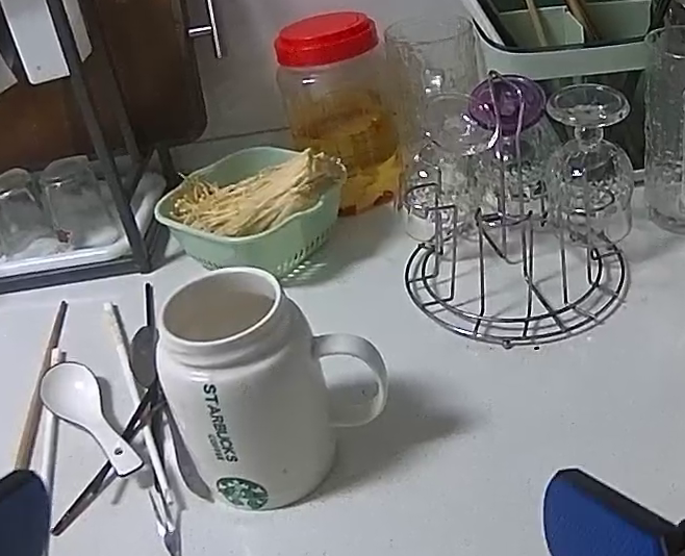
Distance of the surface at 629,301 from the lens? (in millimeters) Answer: Estimated at 549 mm.
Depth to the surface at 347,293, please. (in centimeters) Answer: Maybe 60.6 cm.
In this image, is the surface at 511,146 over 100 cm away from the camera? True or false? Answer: False.
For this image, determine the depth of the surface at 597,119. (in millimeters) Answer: Maybe 537 mm.
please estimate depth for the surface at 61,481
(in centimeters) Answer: It's 47.8 cm away.
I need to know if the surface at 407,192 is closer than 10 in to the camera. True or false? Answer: False.
